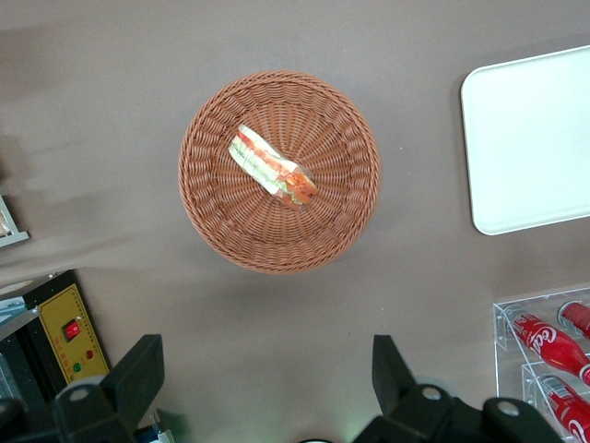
Prompt: Is the spot at x=471, y=232 at less than 0.36 meters from the camera?
(A) No
(B) Yes
Response: A

Prompt: Which is further off, the spot at x=265, y=72 or the spot at x=397, y=209?
(A) the spot at x=397, y=209
(B) the spot at x=265, y=72
Response: A

Prompt: Camera distance of the spot at x=368, y=419?
(A) 0.672 meters
(B) 1.428 meters
(C) 0.316 meters
Response: A

Prompt: How far is the spot at x=14, y=196 from where the picture was taken?
(A) 0.574 meters
(B) 1.174 meters
Response: A

Prompt: Distance of the spot at x=100, y=390 from the lens?
(A) 0.232 meters
(B) 0.504 meters
(C) 0.107 meters
Response: C

Prompt: camera to the spot at x=232, y=19 distance pls
(A) 0.525 meters
(B) 0.368 meters
Response: A

